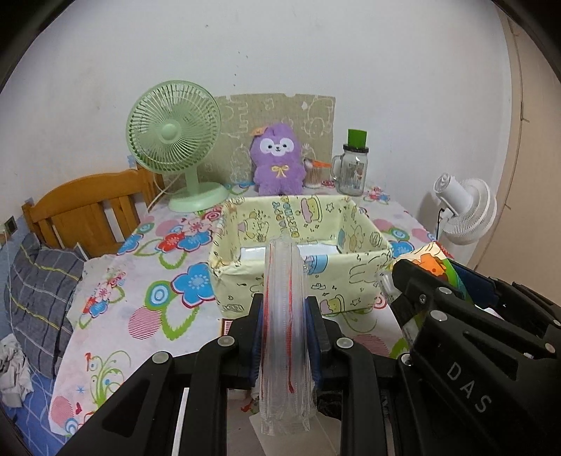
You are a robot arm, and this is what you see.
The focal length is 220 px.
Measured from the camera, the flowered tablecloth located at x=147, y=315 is 25.0 centimetres away.
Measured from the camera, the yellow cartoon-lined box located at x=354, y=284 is 22.6 centimetres away.
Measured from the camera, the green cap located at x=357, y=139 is 49.4 centimetres away.
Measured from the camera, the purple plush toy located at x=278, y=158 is 52.5 centimetres away.
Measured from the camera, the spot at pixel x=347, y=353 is 6.8 centimetres away.
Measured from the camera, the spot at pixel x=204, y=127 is 37.8 centimetres away.
